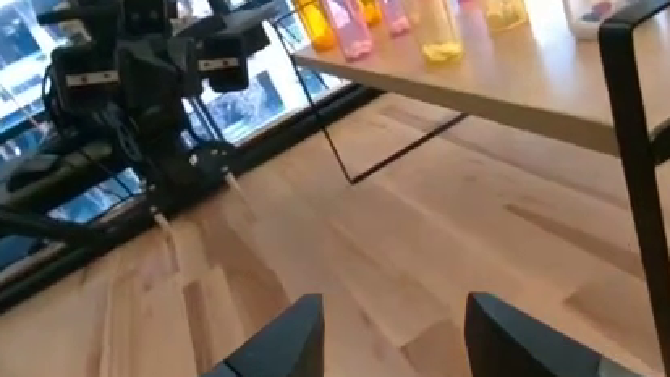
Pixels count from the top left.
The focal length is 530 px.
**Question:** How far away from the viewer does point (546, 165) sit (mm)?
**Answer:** 436 mm.

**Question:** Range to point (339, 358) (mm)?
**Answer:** 344 mm.

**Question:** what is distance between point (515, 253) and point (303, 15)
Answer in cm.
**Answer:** 24.9 cm.

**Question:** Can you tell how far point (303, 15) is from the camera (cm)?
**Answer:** 43.3 cm.

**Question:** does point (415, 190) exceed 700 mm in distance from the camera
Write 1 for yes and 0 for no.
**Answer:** 0

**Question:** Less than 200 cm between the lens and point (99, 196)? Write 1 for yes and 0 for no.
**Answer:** 1

